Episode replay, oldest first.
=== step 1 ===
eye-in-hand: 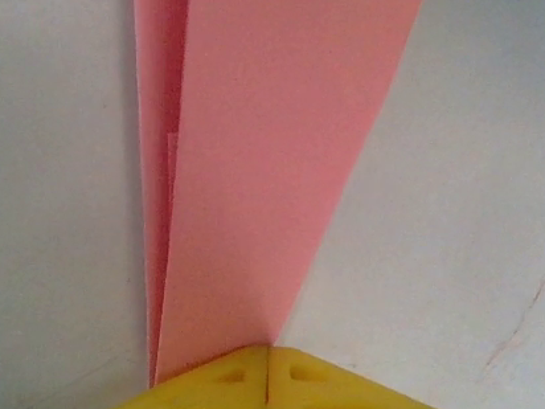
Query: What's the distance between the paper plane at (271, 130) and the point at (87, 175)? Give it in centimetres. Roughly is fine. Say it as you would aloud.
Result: Three centimetres
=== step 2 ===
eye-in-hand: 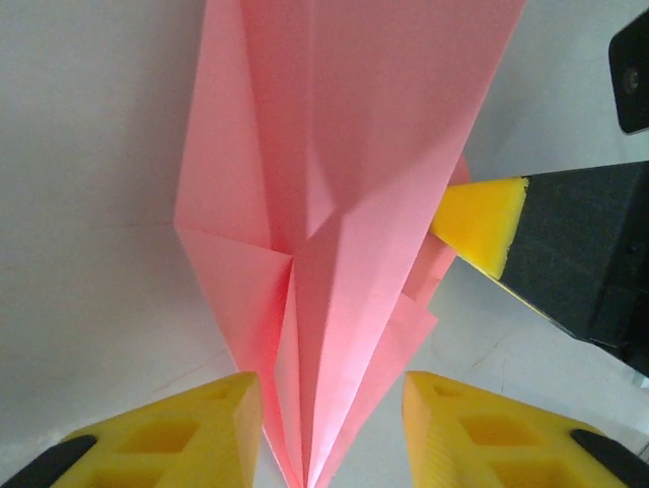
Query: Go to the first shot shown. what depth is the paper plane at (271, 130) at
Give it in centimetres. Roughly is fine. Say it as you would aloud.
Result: Eight centimetres
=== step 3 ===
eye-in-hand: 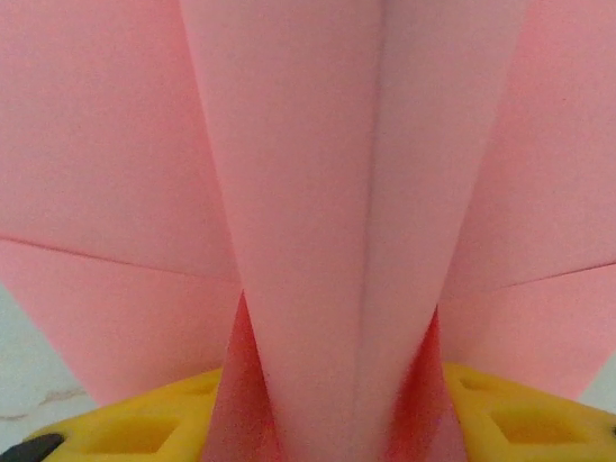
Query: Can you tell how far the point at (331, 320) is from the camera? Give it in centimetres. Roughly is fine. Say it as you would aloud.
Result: Seven centimetres
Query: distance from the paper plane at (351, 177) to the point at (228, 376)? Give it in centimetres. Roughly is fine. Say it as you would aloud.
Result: Four centimetres
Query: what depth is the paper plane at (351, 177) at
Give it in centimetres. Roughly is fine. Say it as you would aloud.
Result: Six centimetres
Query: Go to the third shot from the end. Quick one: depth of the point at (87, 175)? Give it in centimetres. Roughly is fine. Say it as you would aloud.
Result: Seven centimetres
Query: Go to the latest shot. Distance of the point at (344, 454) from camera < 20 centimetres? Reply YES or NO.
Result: YES
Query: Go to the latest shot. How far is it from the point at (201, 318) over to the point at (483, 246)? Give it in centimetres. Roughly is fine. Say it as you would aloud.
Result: Six centimetres
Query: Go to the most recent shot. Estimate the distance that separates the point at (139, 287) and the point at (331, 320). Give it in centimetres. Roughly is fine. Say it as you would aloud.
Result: Four centimetres
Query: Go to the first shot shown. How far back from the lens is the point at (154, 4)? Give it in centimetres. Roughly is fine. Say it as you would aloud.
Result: Seven centimetres
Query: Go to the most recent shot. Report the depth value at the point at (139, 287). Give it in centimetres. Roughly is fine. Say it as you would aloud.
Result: Nine centimetres
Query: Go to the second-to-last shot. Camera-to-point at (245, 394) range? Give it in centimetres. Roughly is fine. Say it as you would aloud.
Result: Eight centimetres
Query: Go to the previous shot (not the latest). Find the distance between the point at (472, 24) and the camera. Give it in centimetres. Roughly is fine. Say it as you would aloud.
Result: Nine centimetres
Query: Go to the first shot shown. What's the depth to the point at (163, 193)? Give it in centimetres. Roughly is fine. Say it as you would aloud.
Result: Eight centimetres
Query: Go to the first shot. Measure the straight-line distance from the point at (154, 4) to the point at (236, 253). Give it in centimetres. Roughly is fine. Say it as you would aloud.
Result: Four centimetres
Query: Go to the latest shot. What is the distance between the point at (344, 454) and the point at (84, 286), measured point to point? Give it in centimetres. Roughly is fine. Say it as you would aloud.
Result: Six centimetres
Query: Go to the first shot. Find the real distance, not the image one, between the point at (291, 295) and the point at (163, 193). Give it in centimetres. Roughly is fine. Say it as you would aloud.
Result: Three centimetres
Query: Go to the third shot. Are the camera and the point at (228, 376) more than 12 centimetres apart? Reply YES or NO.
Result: NO
